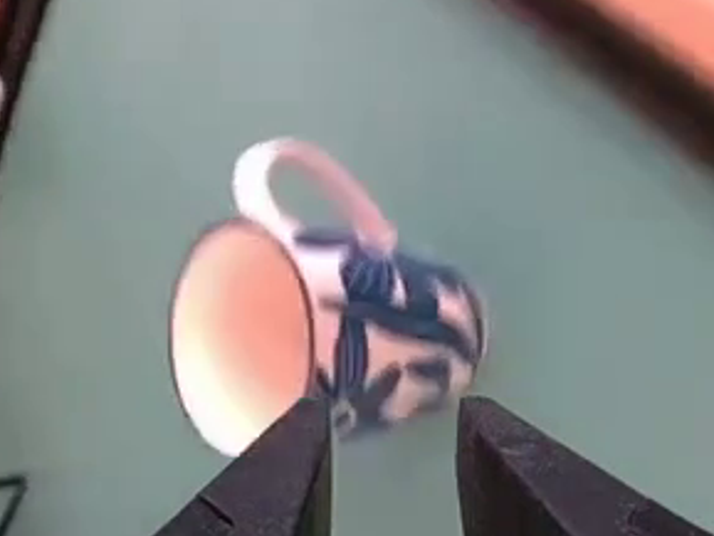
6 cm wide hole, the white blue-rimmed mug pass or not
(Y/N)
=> N.
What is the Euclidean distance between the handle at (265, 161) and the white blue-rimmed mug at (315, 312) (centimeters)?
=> About 7.0 cm.
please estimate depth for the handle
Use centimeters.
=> About 29.6 cm.
